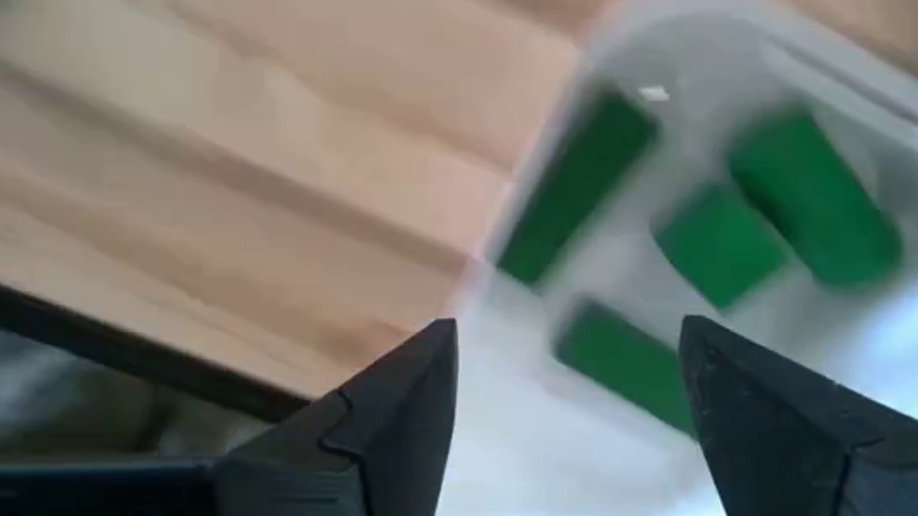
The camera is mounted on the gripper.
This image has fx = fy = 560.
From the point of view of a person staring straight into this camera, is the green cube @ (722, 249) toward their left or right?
left

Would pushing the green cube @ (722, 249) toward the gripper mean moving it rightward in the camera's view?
no

